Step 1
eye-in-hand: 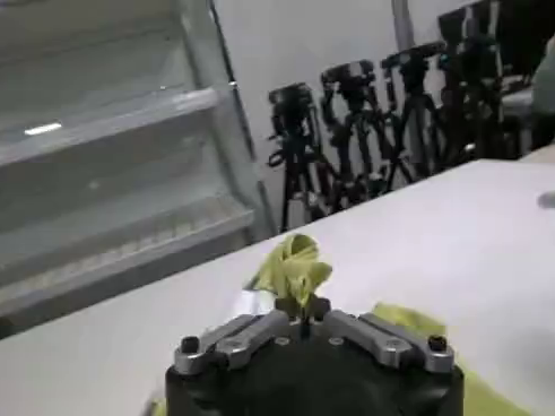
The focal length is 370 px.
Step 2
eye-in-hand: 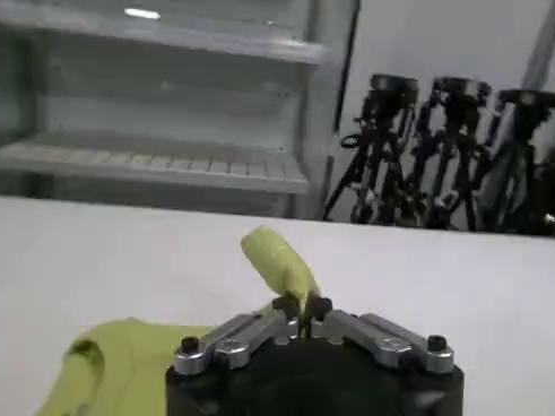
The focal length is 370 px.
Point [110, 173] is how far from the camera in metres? 1.014 m.
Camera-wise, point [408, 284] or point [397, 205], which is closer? Point [408, 284].
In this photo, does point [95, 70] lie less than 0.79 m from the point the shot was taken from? No.
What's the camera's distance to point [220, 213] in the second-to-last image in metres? 1.207 m.
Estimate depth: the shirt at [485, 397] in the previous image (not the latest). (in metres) 0.256 m.
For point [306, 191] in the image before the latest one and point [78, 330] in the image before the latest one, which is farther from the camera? Point [306, 191] in the image before the latest one.
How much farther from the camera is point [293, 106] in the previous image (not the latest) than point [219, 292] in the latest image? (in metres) 0.789 m.
